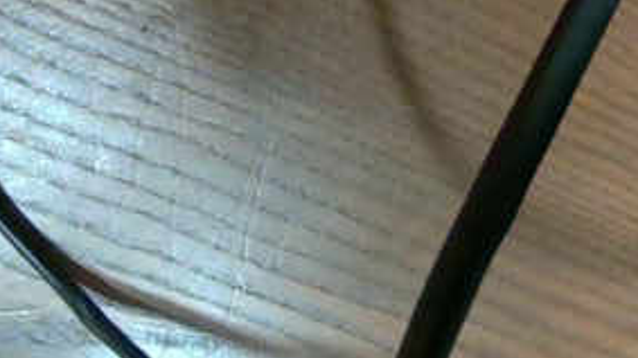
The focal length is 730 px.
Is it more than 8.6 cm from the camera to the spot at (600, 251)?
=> yes
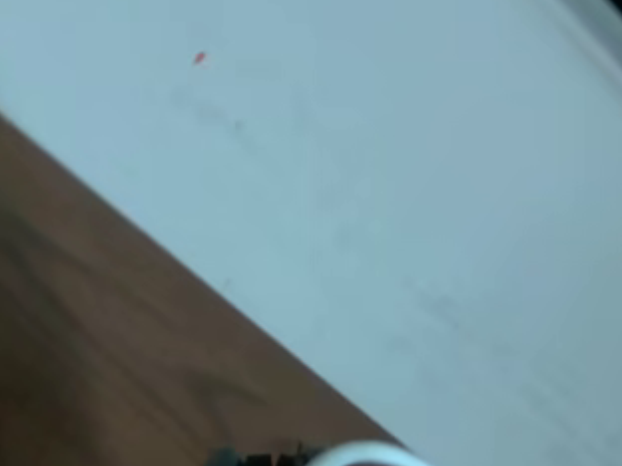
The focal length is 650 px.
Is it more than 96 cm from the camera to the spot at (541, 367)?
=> no
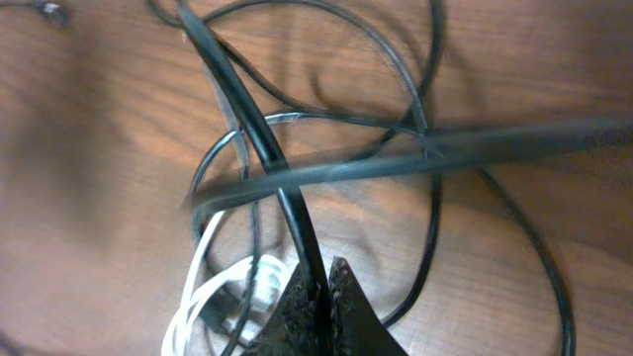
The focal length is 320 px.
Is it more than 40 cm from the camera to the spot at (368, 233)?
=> no
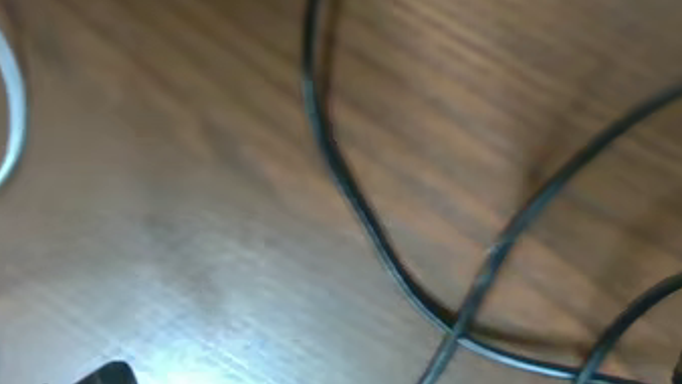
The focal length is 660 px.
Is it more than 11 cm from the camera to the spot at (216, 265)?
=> yes
